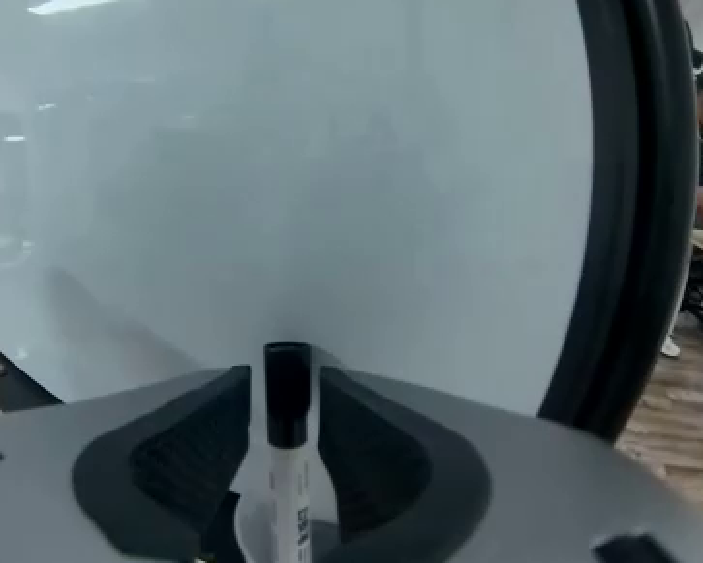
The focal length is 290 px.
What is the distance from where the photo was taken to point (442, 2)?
7.0 centimetres

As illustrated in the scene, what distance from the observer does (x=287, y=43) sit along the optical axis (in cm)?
7.9

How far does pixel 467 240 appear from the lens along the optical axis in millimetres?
107

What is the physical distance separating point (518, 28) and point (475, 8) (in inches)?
0.62

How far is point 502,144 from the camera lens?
9.1 cm

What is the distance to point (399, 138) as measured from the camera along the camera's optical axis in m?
0.092

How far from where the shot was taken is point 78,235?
121mm

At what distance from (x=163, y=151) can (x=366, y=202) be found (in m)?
0.088

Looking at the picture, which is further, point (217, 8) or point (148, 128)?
point (148, 128)

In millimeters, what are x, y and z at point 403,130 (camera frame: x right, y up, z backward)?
(19, 49, -90)

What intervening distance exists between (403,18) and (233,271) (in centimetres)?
11.7

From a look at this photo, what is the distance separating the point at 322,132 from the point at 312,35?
0.114ft

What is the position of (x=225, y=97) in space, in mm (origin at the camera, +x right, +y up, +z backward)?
(-45, 68, -88)

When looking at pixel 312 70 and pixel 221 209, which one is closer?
pixel 312 70

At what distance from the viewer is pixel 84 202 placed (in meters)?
0.113

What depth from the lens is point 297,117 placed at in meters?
0.090

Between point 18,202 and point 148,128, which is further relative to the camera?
point 18,202
